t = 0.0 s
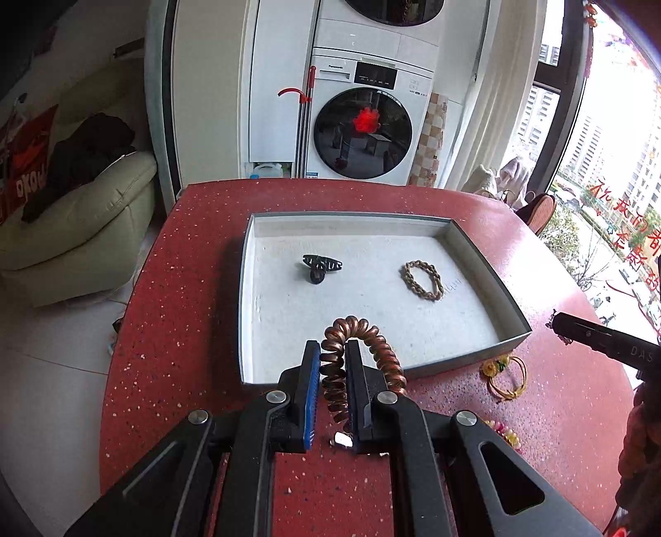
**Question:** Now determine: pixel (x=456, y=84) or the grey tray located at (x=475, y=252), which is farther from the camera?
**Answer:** pixel (x=456, y=84)

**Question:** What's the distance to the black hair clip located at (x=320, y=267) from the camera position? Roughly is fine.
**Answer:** 27 centimetres

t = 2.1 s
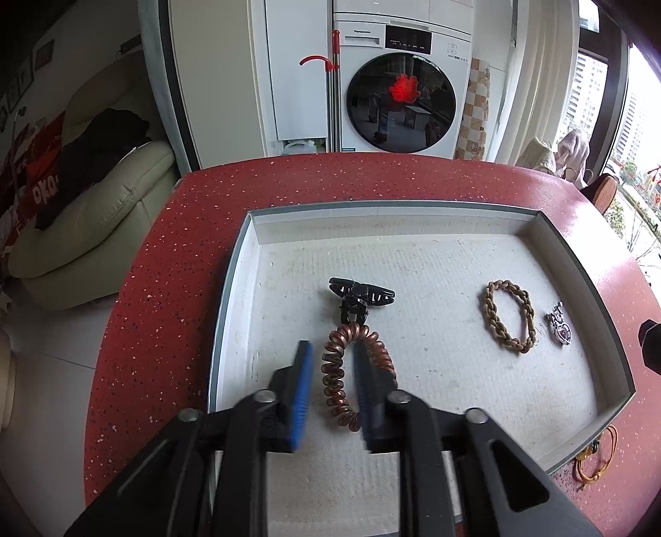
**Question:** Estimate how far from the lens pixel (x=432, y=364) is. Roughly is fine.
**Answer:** 14 centimetres

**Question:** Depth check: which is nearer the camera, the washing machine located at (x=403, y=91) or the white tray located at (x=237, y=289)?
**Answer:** the white tray

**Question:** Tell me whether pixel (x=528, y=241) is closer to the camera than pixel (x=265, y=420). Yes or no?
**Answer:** no

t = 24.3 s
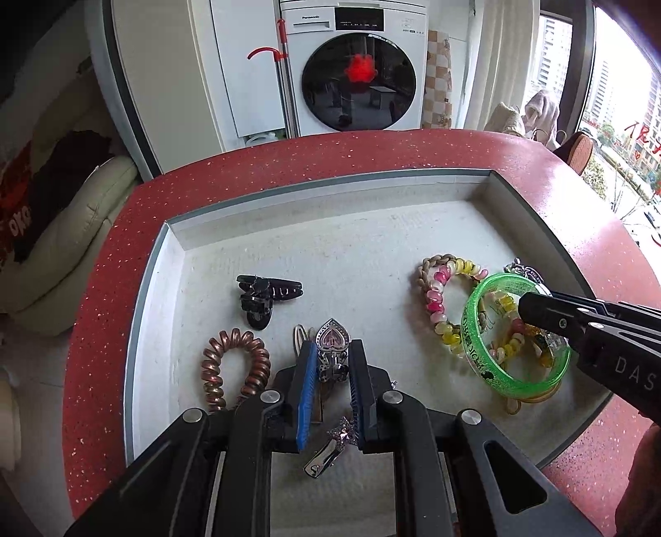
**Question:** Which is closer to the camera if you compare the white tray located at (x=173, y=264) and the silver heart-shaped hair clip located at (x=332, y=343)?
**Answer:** the silver heart-shaped hair clip

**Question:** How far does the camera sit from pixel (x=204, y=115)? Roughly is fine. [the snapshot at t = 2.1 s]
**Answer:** 63 centimetres

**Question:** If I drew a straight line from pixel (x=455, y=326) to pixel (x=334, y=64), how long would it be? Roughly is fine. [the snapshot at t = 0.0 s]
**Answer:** 115 centimetres

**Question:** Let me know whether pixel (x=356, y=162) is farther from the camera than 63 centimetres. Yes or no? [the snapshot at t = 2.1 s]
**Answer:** no

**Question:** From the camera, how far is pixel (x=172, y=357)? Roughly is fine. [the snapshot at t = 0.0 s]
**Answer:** 19 centimetres

